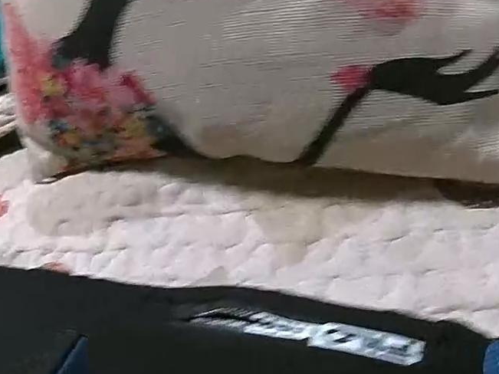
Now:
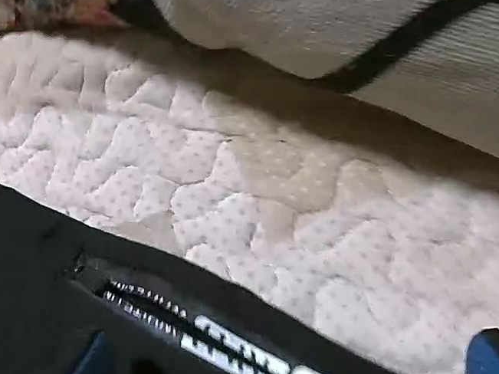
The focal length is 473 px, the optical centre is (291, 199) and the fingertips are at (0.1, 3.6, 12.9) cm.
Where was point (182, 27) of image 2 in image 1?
[203, 149]
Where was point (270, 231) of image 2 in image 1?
[289, 260]
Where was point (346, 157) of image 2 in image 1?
[325, 204]
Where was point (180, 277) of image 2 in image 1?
[237, 296]
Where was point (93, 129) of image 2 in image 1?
[158, 227]
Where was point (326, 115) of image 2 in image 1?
[306, 183]
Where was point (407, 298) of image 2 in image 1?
[384, 277]
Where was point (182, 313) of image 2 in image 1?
[242, 314]
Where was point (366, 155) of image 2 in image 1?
[337, 200]
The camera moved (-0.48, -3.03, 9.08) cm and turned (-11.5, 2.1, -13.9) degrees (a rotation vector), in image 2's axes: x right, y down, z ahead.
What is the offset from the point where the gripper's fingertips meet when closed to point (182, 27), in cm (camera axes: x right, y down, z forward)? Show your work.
Same point in image 1: (203, 149)
Lens distortion: too large to triangulate
Depth by eye ≈ 15.5 cm
Right of the camera ≈ -3.8 cm
Down from the camera ≈ -6.0 cm
From the fingertips = (right, down, depth) − fingertips = (-3.8, -6.0, 15.5) − (0.1, 3.6, 12.9) = (-3.9, -9.6, 2.6) cm
Between the fingers? no
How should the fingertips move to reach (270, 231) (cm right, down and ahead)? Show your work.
Same point in image 1: (289, 260)
Lens distortion: small
Corrected for the turn = (289, 260) rotated by (11.5, -2.1, 13.9) degrees = (269, 161)
Parallax in y = 161 − 231 = -70 px
Pixels from centre = 161 − 199 = -38 px
Depth = (focal length × move down − pixels from centre × move ahead) / parallax = (473 × (-3.03) − (-38) × 9.08) / (-70) = (-1433.19 − (-345.04)) / (-70) = -1088.15 / (-70) = 15.5 cm
Right of the camera = (x − centre x) × depth / focal length = (270 − 291) × 15.5 / 473 = -0.7 cm
Down from the camera = (y − centre y) × depth / focal length = (231 − 199) × 15.5 / 473 = 1.0 cm
From the fingertips = (right, down, depth) − fingertips = (-0.7, 1.0, 15.5) − (0.1, 3.6, 12.9) = (-0.8, -2.6, 2.6) cm
Between the fingers? no
